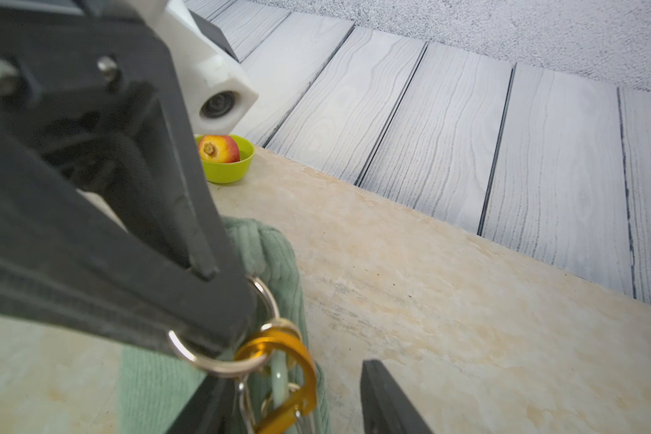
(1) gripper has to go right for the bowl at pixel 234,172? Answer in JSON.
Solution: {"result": false}
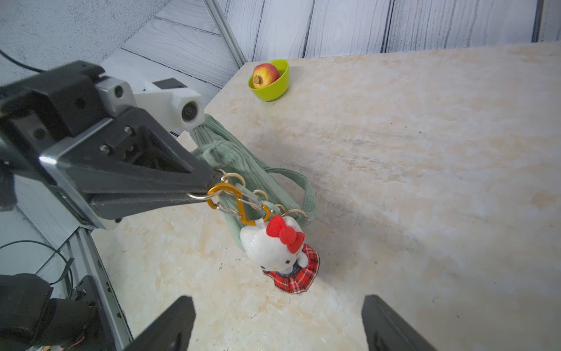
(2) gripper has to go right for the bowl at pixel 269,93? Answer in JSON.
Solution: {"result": false}
